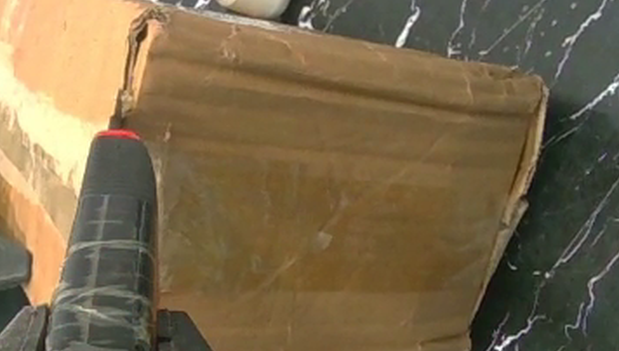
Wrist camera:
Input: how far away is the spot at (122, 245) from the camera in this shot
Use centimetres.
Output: 13.2cm or so.
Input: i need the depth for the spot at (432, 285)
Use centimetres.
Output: About 34.7cm.
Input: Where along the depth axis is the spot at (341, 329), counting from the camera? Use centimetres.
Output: Depth: 32.3cm.
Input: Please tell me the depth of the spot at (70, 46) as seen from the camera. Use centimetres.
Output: 27.0cm from the camera.
